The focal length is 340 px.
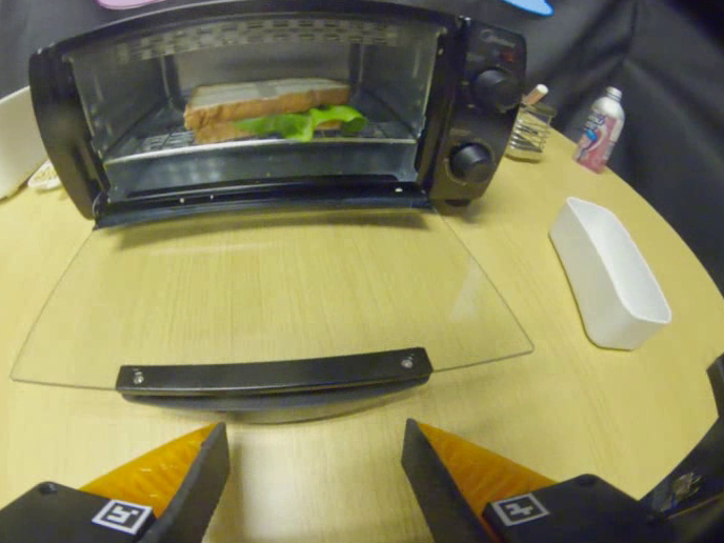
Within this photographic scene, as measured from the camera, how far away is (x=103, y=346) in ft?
0.521

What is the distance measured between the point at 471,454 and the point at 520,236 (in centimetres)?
25.7

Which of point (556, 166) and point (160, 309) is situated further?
point (556, 166)

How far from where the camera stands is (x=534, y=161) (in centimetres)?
46.1

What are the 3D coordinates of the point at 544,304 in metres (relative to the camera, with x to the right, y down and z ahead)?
(0.147, 0.027, 0.247)

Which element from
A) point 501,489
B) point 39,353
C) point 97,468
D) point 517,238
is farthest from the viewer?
point 517,238

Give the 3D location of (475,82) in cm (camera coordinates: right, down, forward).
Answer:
(7.2, -13.1, 17.1)

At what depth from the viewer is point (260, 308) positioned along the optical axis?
201 mm

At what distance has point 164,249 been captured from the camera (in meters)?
0.222

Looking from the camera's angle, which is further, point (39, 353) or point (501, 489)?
point (39, 353)

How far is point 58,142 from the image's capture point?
5.44 inches

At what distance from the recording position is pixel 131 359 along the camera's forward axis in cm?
15.7

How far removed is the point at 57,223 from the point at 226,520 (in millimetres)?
311

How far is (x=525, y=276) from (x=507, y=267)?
1.8 cm

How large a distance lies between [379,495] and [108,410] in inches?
5.99

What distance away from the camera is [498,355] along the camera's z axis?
0.681ft

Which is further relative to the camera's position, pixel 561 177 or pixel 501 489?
pixel 561 177

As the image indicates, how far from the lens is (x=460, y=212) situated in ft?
1.045

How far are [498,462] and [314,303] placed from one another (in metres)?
0.149

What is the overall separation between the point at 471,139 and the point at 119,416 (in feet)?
0.933

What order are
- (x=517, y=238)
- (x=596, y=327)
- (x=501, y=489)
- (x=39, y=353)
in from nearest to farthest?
(x=501, y=489)
(x=39, y=353)
(x=596, y=327)
(x=517, y=238)

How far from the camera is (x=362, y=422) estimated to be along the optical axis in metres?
0.163

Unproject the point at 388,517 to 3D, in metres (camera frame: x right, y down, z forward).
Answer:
(0.018, 0.134, 0.125)
